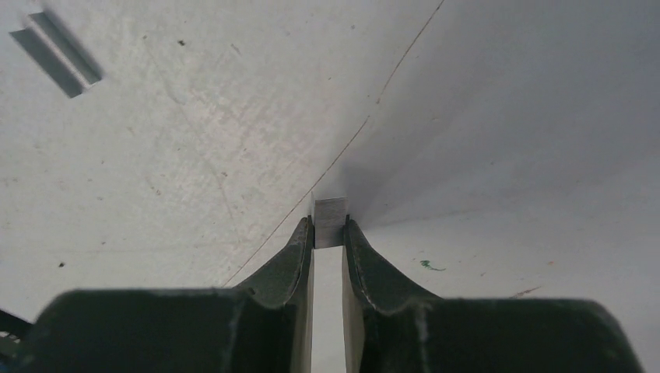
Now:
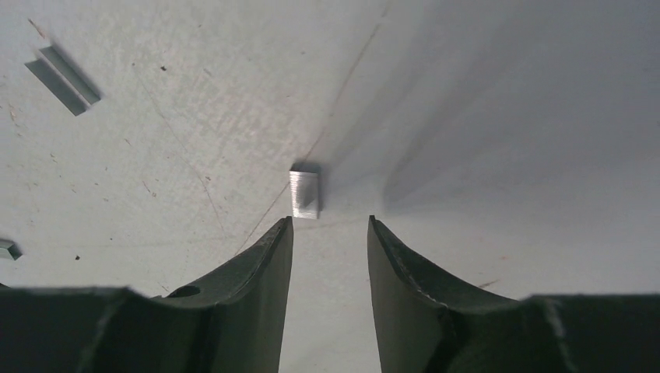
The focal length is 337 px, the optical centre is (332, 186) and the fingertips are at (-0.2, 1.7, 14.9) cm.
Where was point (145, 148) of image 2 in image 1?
[151, 138]
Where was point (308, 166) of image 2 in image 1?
[343, 161]
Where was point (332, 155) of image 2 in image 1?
[373, 148]
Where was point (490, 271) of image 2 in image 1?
[534, 277]
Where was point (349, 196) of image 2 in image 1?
[387, 197]
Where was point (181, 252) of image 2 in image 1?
[186, 257]
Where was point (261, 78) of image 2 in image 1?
[299, 56]
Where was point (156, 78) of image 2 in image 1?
[171, 54]
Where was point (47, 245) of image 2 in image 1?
[26, 251]
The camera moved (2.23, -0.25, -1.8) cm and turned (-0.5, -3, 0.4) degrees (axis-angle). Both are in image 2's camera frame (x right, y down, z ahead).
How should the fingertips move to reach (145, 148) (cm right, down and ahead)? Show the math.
In image 1: (151, 138)
Lens distortion: small
With the camera's turn undone = (151, 138) rotated by (0.5, 3, -0.4) degrees = (173, 137)
Disparity in x = 173 − 145 = 28 px
Pixels from centre = 173 − 332 = -159 px
Depth = (focal length × move right − pixels from centre × move ahead) ÷ disparity = (337 × 2.23 − (-159) × (-1.8)) ÷ 28 = (751.51 − 286.2) ÷ 28 = 465.31 ÷ 28 = 16.6 cm
Right of the camera = (x − centre x) × depth ÷ focal length = (145 − 332) × 16.6 ÷ 337 = -9.2 cm
Down from the camera = (y − centre y) × depth ÷ focal length = (148 − 186) × 16.6 ÷ 337 = -1.9 cm
From the fingertips = (right, down, depth) − fingertips = (-9.2, -1.9, 16.6) − (-0.2, 1.7, 14.9) = (-9.0, -3.6, 1.7) cm
Between the fingers? no
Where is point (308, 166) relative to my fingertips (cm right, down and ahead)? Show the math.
In image 1: (343, 161)
Lens distortion: small
With the camera's turn undone = (343, 161) rotated by (0.5, 3, -0.4) degrees = (361, 158)
Disparity in x = 361 − 308 = 53 px
Pixels from centre = 361 − 332 = 29 px
Depth = (focal length × move right − pixels from centre × move ahead) ÷ disparity = (337 × 2.23 − 29 × (-1.8)) ÷ 53 = (751.51 − (-52.2)) ÷ 53 = 803.71 ÷ 53 = 15.2 cm
Right of the camera = (x − centre x) × depth ÷ focal length = (308 − 332) × 15.2 ÷ 337 = -1.1 cm
Down from the camera = (y − centre y) × depth ÷ focal length = (166 − 186) × 15.2 ÷ 337 = -0.9 cm
From the fingertips = (right, down, depth) − fingertips = (-1.1, -0.9, 15.2) − (-0.2, 1.7, 14.9) = (-0.9, -2.6, 0.3) cm
Between the fingers? no
